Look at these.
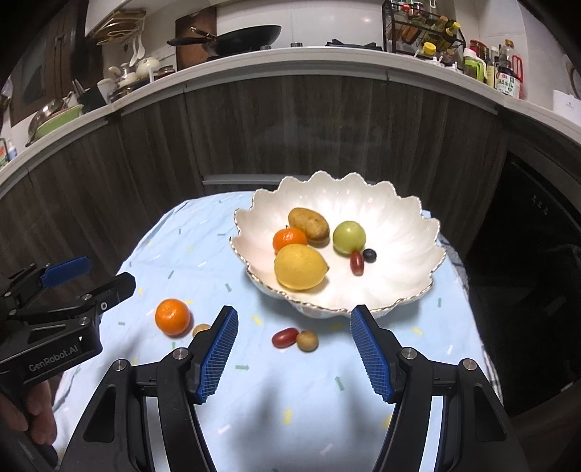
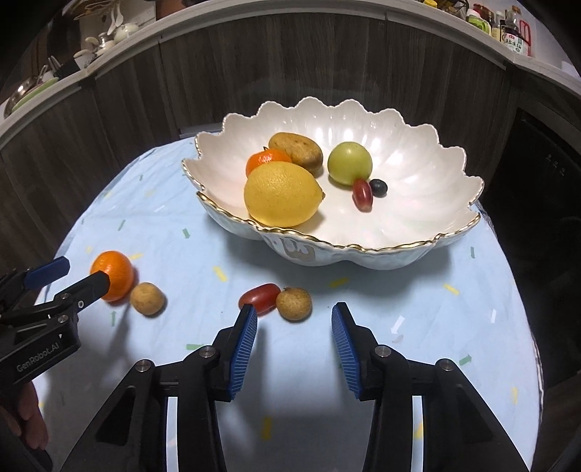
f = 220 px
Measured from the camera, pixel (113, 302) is 149 millimetres away.
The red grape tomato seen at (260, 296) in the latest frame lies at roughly 146 millimetres from the camera.
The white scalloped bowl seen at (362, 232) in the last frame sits 187 millimetres from the camera.
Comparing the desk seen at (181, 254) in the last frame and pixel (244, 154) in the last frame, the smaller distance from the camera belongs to the desk seen at (181, 254) in the last frame.
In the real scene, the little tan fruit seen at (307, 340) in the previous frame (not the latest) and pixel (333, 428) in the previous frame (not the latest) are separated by 95 millimetres, point to point.
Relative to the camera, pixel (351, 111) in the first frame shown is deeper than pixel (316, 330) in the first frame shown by 248 millimetres.
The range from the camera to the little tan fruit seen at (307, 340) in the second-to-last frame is 214 millimetres.
